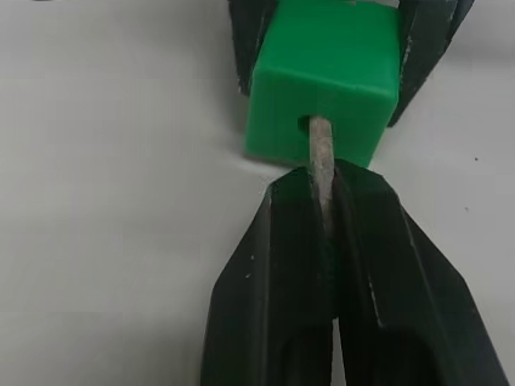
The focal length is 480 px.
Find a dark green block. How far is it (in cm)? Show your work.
Location: (328, 63)
Endpoints: (254, 67), (397, 94)
Span in pixels = √((397 - 254)² + (94 - 67)²) = 146 px
True span ≈ 3.0 cm
Depth = focal length × true span / span in pixels = 480 × 3.0 / 146 = 9.9 cm
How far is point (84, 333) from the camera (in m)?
0.097
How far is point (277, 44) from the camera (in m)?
0.104
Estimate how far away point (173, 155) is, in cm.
12.0
